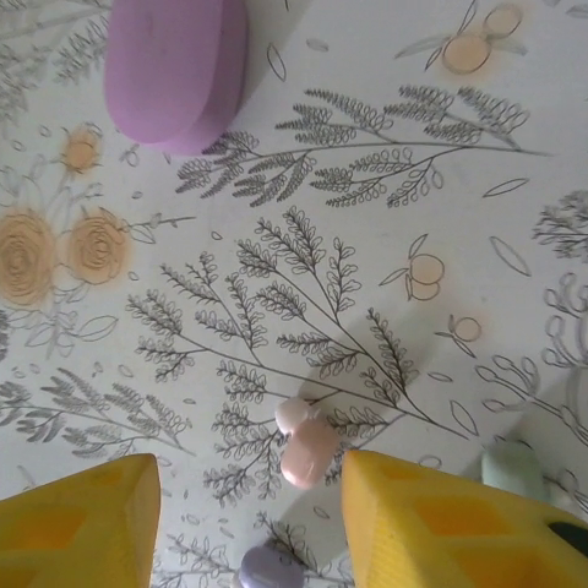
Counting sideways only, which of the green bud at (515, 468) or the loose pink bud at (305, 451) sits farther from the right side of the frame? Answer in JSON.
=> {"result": "the loose pink bud"}
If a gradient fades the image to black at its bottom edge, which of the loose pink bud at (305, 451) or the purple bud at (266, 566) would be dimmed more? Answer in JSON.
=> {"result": "the purple bud"}
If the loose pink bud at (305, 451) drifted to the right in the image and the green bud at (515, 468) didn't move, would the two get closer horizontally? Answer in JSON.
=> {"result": "yes"}
